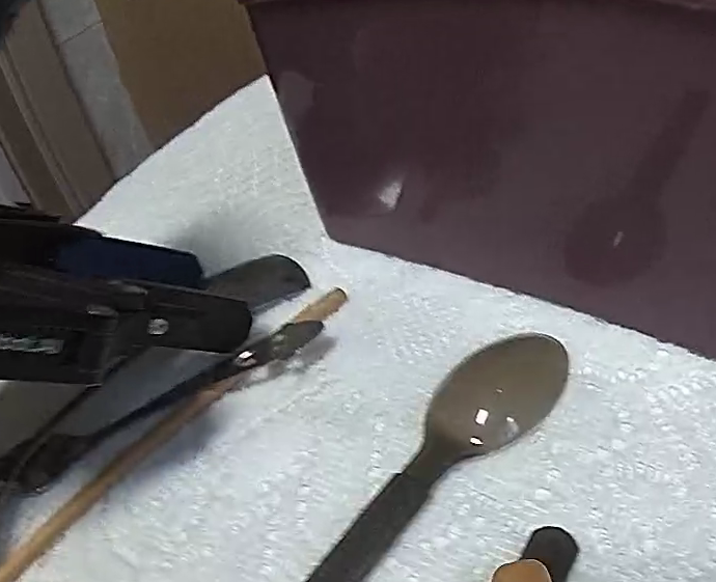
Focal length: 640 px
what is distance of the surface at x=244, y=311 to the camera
215 mm
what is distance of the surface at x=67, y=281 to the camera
157 mm
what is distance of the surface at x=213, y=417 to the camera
200 mm
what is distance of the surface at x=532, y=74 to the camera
148 mm
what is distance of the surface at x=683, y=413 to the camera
151 mm
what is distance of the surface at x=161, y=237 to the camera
310 mm
